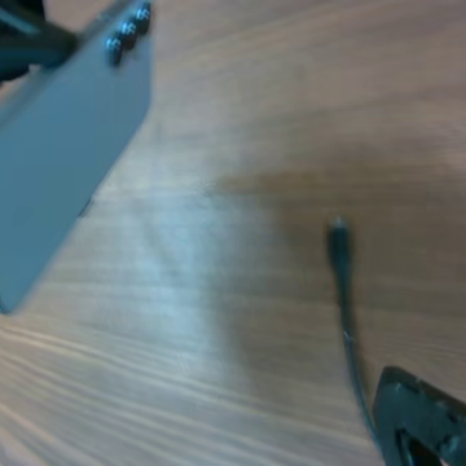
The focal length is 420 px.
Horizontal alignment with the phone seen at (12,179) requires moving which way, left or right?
Left
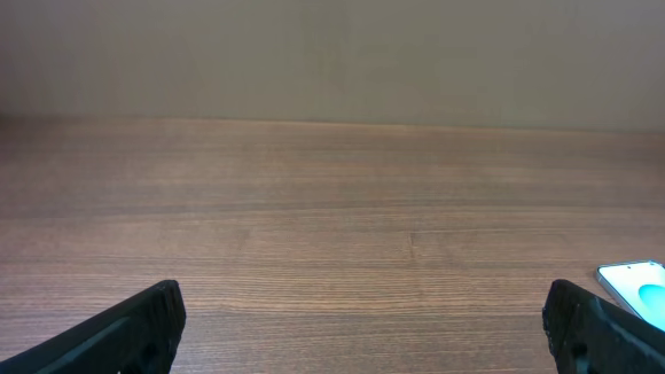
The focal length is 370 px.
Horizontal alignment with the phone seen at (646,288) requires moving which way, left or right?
Right
